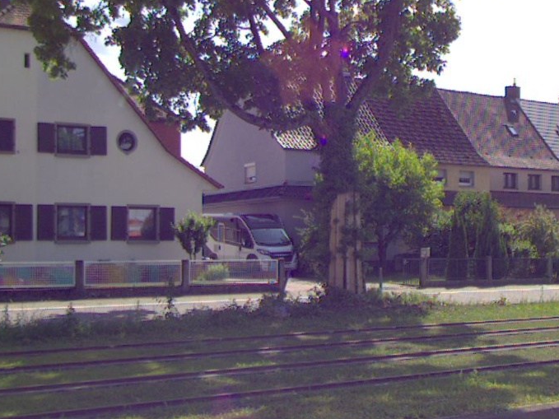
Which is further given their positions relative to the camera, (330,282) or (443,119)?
(443,119)

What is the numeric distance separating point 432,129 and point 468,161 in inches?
103

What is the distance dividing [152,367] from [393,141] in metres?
27.4

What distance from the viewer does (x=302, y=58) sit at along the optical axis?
1782 cm

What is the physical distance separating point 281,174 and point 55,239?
495 inches

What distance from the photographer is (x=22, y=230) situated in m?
28.0

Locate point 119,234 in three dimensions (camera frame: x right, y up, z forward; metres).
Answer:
(-5.81, -0.87, 29.70)

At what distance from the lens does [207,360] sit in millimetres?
10299

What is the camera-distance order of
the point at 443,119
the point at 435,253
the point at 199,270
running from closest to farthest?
the point at 199,270
the point at 435,253
the point at 443,119

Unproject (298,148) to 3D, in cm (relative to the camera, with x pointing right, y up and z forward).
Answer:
(90, 274, 3824)

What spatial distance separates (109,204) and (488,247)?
1432 cm

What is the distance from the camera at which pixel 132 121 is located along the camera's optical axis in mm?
30076

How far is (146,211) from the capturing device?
30.6 metres

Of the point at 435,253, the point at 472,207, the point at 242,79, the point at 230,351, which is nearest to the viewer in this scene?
the point at 230,351

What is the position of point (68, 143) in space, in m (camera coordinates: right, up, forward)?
(-7.47, 2.24, 29.06)

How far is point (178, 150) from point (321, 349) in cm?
2285

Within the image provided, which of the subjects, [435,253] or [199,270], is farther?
[435,253]

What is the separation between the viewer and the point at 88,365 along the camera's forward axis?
983 cm

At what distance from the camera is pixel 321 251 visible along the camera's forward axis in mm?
18189

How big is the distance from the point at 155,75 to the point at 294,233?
19.3 m

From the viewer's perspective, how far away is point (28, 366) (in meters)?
9.76

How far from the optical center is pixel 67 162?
94.7ft
